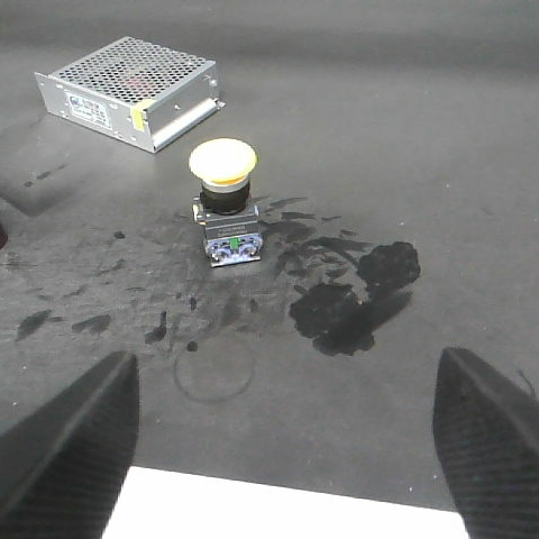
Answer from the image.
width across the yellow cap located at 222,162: 39 millimetres.
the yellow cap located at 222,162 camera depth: 319 millimetres.
